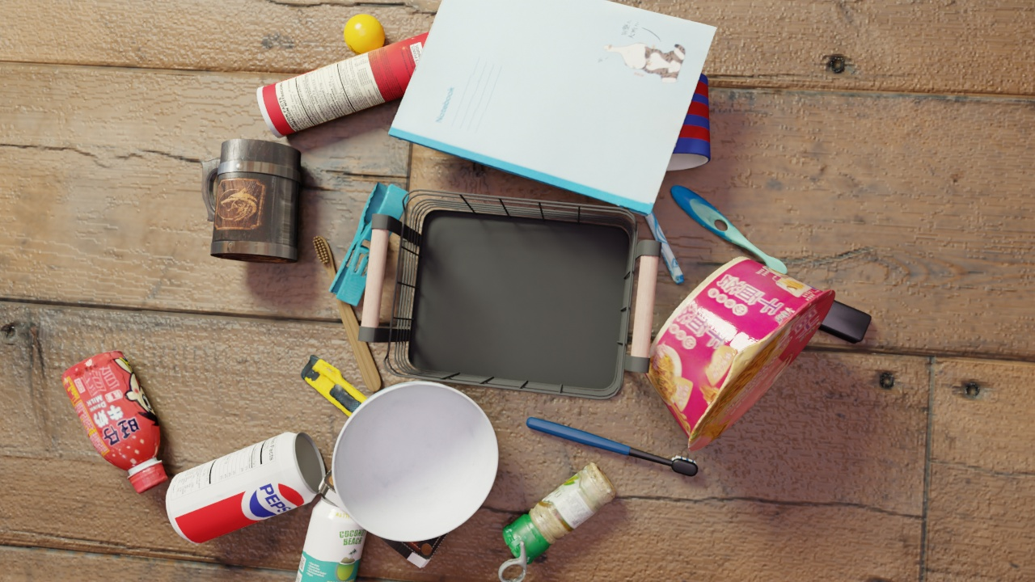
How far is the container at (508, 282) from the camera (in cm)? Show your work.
Opposite edges: (366, 281), (653, 308)
Actual size across the line of sight ≈ 25.9 cm
Apparent size = √((653 − 366)² + (308 − 281)²) = 288 px
Focal length ≈ 740 px
Depth = focal length × actual size ÷ apparent size = 740 × 25.9 ÷ 288 = 66.5 cm
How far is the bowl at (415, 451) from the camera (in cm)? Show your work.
Opposite edges: (332, 461), (498, 461)
Actual size across the line of sight ≈ 15.2 cm
Apparent size = 498 − 332 = 166 px
Depth = focal length × actual size ÷ apparent size = 740 × 15.2 ÷ 166 = 67.8 cm
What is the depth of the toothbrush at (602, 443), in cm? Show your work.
Opposite edges: (527, 418), (698, 470)
Actual size across the line of sight ≈ 17.1 cm
Apparent size = √((698 − 527)² + (470 − 418)²) = 179 px
Depth = focal length × actual size ÷ apparent size = 740 × 17.1 ÷ 179 = 70.7 cm
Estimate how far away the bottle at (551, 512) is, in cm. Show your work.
Opposite edges: (509, 549), (606, 476)
Actual size across the line of sight ≈ 11.4 cm
Apparent size = √((606 − 509)² + (549 − 476)²) = 121 px
Depth = focal length × actual size ÷ apparent size = 740 × 11.4 ÷ 121 = 69.7 cm
